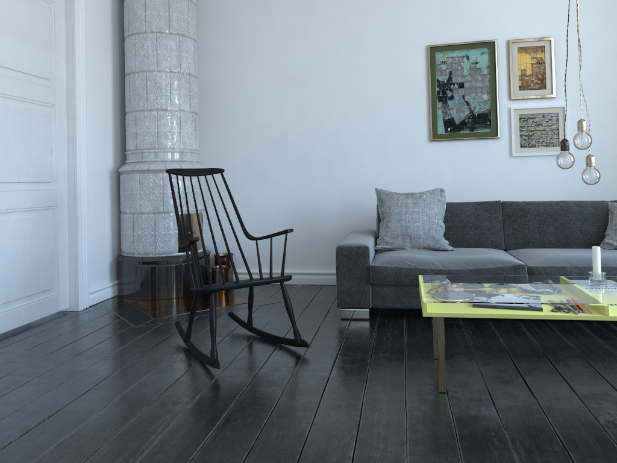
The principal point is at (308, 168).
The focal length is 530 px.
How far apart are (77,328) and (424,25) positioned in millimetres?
3516

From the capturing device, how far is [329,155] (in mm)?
4640

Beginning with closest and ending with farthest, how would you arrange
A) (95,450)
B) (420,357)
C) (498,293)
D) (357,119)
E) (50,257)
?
(95,450)
(420,357)
(50,257)
(357,119)
(498,293)

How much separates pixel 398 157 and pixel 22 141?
2.84 m

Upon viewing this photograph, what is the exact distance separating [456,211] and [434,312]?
1995 mm

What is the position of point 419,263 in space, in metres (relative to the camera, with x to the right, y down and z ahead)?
(0.71, 0.61, 3.39)

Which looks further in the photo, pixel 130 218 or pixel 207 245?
pixel 207 245

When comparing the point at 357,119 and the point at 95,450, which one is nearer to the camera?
the point at 95,450

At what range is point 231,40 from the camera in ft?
15.8

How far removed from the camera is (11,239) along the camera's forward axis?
332cm

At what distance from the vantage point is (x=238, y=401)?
7.23ft

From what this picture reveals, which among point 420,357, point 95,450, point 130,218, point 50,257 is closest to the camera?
point 95,450

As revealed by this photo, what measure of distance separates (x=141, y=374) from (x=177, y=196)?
1899mm

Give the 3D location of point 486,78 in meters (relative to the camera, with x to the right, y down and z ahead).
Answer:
(1.48, -0.75, 4.42)

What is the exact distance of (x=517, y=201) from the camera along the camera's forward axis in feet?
14.3

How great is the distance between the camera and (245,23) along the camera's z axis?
4.80 m

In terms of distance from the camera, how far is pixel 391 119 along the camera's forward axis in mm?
4550

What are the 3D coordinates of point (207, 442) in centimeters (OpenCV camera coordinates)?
(-35, 96, 186)

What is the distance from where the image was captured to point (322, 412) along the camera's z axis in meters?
2.08

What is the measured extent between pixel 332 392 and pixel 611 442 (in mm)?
1040

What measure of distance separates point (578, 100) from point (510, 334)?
2214 millimetres

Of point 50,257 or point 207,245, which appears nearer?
point 50,257

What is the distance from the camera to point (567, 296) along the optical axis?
881 cm
